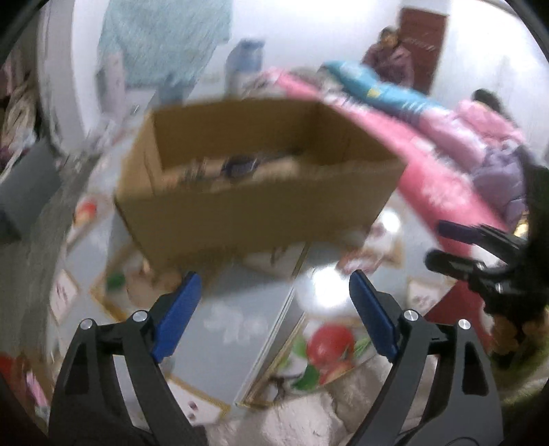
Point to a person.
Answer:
(391,51)

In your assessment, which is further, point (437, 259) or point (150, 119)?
point (150, 119)

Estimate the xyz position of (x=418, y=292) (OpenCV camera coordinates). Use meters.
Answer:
(0.184, 0.096, 0.214)

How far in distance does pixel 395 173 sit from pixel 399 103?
0.606 meters

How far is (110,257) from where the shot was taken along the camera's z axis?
200 mm

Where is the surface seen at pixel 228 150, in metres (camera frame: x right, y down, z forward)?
(-0.084, -0.119, 0.351)

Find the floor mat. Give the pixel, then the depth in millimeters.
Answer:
(240, 326), 177 millimeters

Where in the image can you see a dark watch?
(240, 166)

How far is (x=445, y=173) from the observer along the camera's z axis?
0.393 meters

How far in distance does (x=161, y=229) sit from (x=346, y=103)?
72.7 cm

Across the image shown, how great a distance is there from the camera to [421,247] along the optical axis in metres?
0.265

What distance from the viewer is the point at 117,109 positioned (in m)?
1.341

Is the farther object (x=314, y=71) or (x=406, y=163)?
(x=314, y=71)

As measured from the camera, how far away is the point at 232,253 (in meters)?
0.218

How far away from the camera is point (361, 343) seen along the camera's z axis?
0.569 ft

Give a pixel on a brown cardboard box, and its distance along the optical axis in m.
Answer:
(261,213), 0.184 m

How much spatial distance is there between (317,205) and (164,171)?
0.869ft

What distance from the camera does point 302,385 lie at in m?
0.144

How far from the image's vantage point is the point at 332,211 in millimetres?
224

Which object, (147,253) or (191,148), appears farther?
(191,148)

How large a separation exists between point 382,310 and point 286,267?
0.157 metres

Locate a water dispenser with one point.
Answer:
(244, 65)
